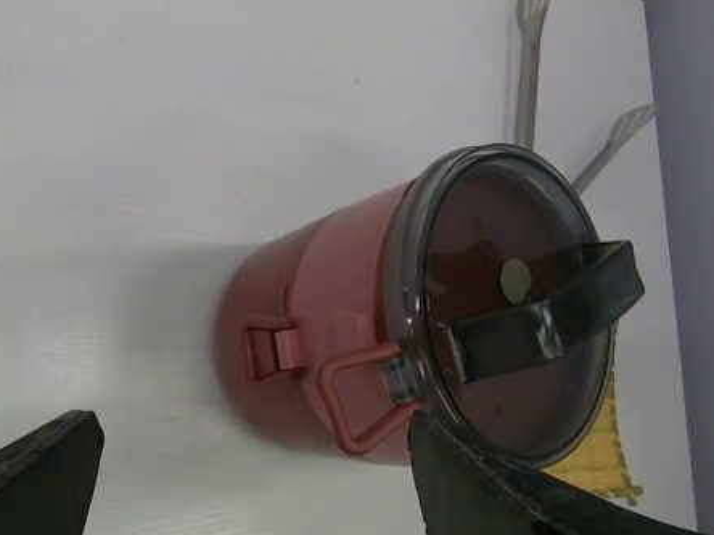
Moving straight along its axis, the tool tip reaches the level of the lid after 0.07 metres.
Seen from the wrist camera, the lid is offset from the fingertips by 0.10 metres to the right.
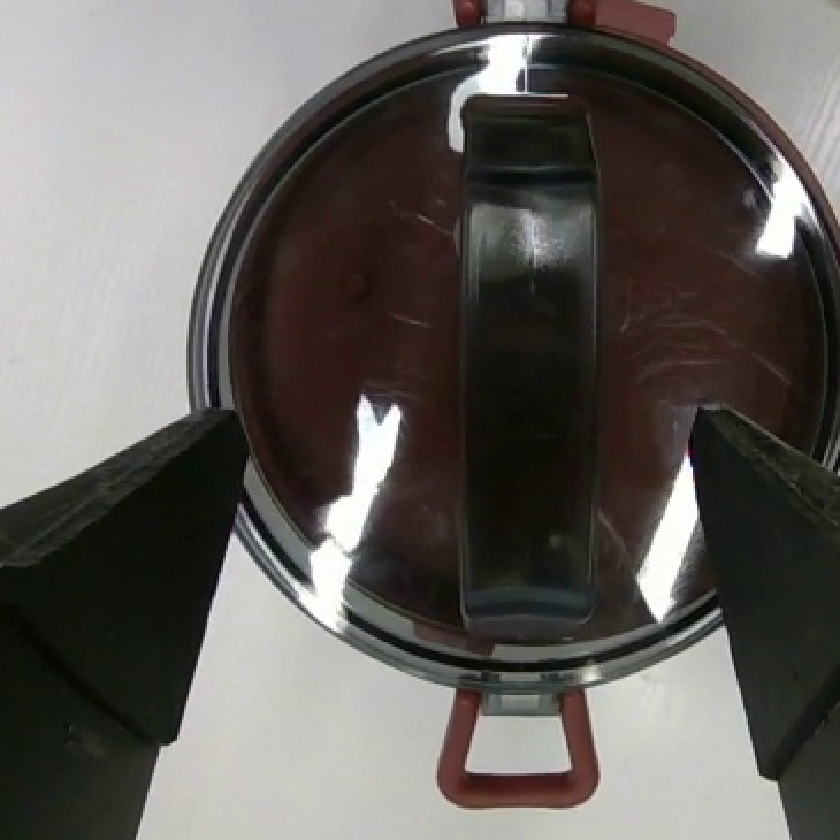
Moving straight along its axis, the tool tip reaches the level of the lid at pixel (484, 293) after 0.02 metres.
